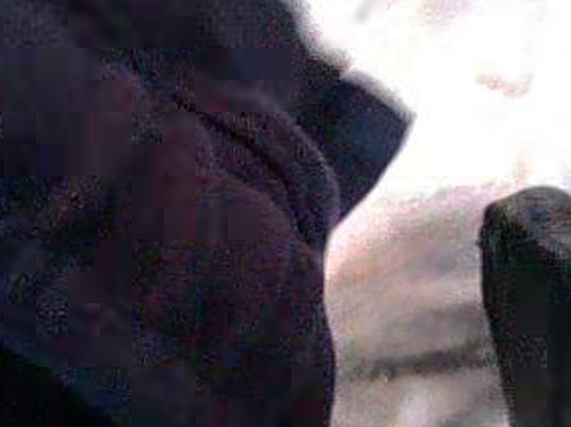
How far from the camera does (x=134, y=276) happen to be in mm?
71

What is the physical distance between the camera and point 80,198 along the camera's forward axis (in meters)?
0.070

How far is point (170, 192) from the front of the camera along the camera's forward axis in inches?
2.97

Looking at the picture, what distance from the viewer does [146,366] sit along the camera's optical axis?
6.3 cm

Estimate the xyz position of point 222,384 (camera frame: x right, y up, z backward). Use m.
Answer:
(-0.006, -0.015, -0.073)

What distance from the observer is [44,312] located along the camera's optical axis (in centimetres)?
6.3

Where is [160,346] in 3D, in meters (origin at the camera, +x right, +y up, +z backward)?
(-0.010, -0.011, -0.066)

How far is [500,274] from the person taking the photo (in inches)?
3.51

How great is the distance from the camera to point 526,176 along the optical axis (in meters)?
0.667

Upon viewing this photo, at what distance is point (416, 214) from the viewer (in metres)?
0.691

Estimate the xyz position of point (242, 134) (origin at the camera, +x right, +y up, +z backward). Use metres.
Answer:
(-0.006, 0.011, -0.115)

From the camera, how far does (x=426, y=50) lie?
719mm
